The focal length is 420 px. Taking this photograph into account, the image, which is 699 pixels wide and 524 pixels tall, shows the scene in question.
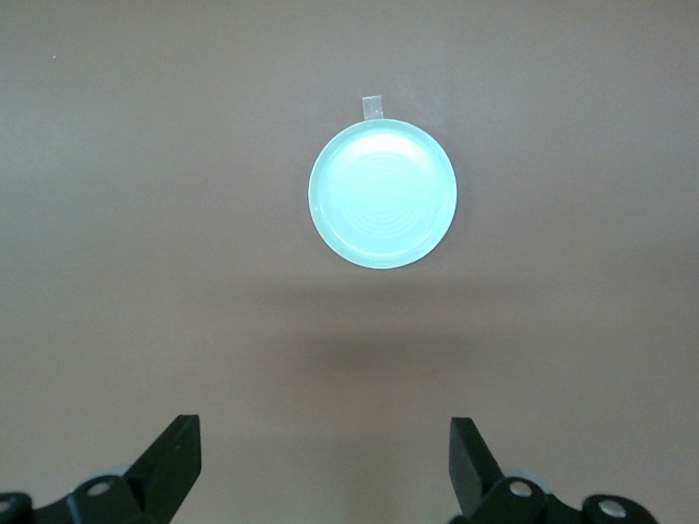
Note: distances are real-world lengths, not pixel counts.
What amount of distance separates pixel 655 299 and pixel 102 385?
778 millimetres

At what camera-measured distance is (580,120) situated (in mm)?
500

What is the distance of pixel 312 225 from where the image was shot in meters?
0.555

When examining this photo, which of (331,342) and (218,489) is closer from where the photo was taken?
(331,342)

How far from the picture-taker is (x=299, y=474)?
2.065 feet

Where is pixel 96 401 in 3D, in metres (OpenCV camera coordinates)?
(-0.388, 0.204, 0.636)

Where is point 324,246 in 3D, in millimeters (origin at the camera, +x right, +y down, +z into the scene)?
(-37, -27, 559)

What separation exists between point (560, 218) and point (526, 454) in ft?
1.081

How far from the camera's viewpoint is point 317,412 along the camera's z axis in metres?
0.606

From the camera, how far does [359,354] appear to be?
58.4cm

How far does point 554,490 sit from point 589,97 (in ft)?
1.730

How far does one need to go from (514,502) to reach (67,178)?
66.0 cm

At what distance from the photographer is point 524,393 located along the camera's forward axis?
1.883ft

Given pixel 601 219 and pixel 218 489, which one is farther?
pixel 218 489

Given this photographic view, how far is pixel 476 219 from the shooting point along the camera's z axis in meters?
0.534

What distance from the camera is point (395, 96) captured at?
1.685 ft

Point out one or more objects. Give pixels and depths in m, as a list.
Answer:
- pale green plate [383, 194]: 0.537 m
